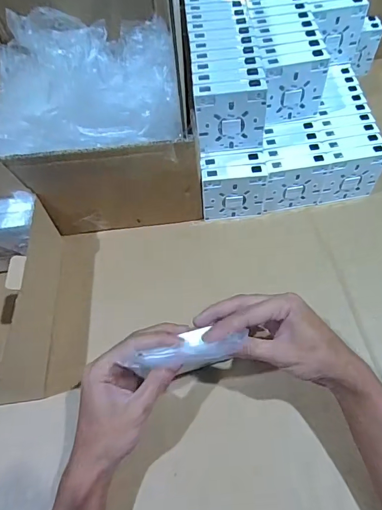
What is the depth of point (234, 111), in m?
0.442
